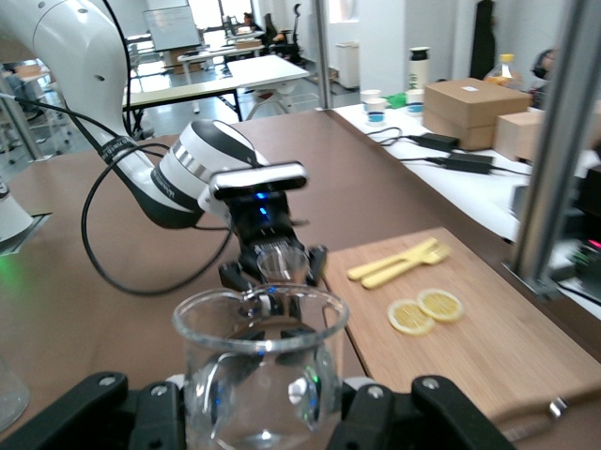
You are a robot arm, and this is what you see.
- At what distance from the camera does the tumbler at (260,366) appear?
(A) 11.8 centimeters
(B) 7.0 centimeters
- (A)
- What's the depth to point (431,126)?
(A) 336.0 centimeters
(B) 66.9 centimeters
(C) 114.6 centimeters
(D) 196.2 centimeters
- (C)
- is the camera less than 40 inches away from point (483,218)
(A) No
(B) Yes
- (B)
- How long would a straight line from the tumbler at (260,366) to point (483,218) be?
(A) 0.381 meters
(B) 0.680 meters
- (B)
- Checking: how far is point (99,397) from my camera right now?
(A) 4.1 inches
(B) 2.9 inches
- (A)
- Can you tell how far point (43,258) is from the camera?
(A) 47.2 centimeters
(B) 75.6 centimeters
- (B)
